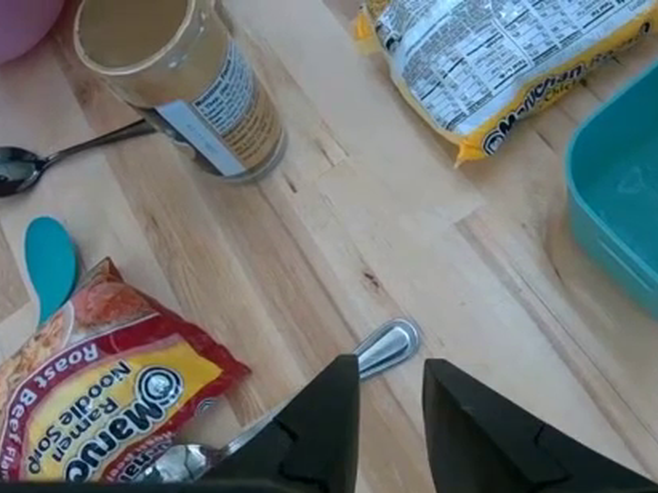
- TCP centering move for the red ramen packet at (72,416): left by 0.141 m / down by 0.088 m
- axial distance tip to the metal spoon at (388,346): 0.144 m
- the red ramen packet at (72,416) along-axis offset from the gripper tips: 0.115 m
